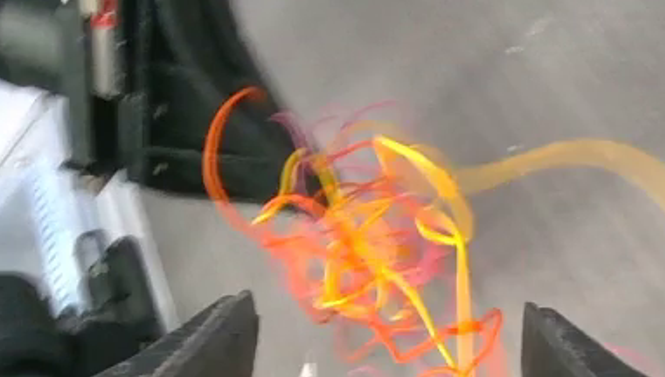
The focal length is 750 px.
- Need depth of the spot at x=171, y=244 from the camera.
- 0.586 m
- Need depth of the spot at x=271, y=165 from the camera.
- 0.322 m
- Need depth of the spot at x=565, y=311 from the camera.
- 0.362 m
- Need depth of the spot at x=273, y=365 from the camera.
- 0.489 m
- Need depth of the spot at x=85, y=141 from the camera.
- 0.303 m
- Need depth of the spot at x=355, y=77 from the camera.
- 0.488 m
